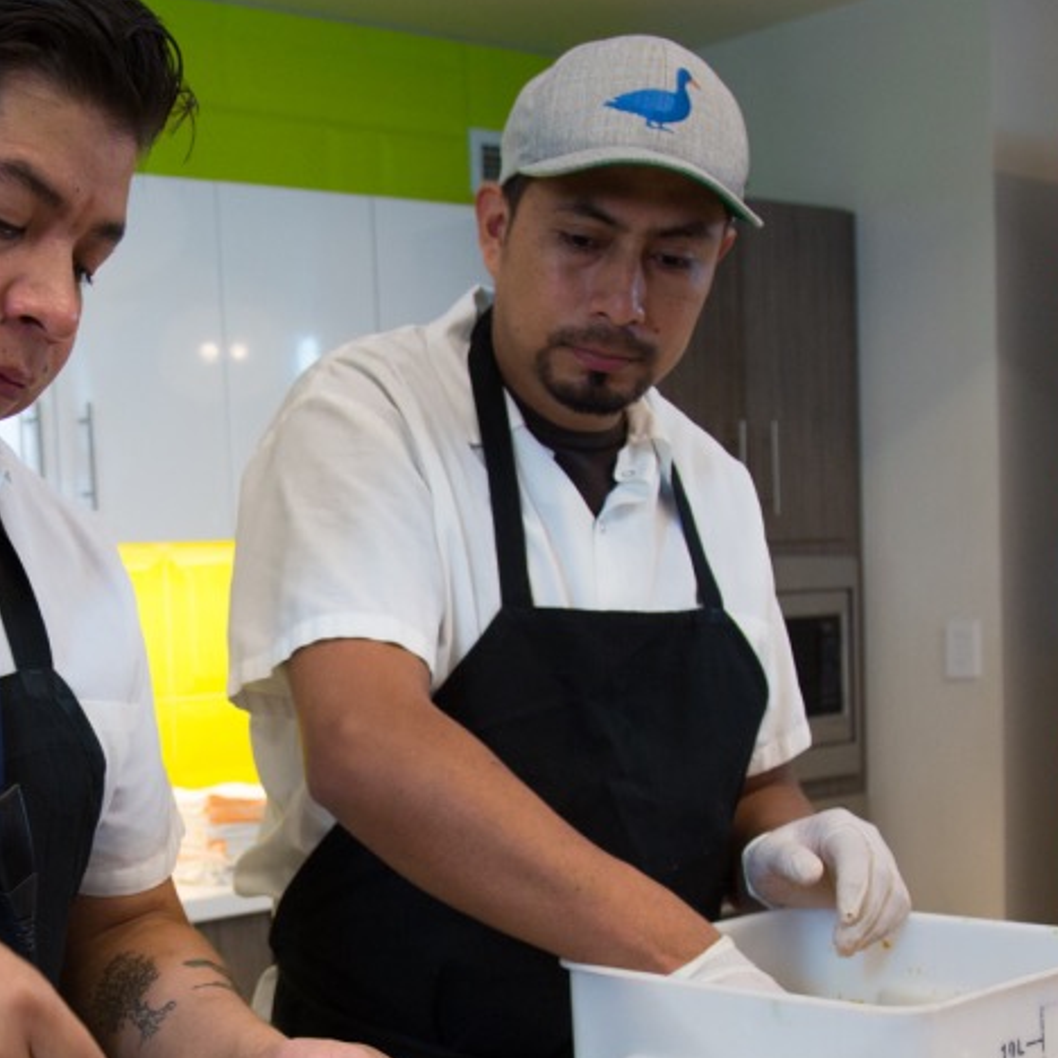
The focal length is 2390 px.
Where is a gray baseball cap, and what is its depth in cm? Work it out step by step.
Pixel: (629, 118)
Edge pixels: (512, 105), (747, 132)
Size in the image = sqrt((747 - 512)^2 + (132 - 105)^2) = 237 px
Real size: about 19.1 cm
Distance from the camera = focal length * real size / size in the image = 2390 * 19.1 / 237 = 192.6 cm
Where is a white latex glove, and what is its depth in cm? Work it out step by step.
Pixel: (828, 876)
Edge pixels: (753, 842), (909, 907)
Size in the image = sqrt((909 - 753)^2 + (907 - 842)^2) = 169 px
Real size: about 13.1 cm
Distance from the camera = focal length * real size / size in the image = 2390 * 13.1 / 169 = 185.3 cm
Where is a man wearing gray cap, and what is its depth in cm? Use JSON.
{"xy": [527, 622], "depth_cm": 198.6}
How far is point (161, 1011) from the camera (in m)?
1.627
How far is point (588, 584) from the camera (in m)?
2.047
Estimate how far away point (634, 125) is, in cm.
190.2
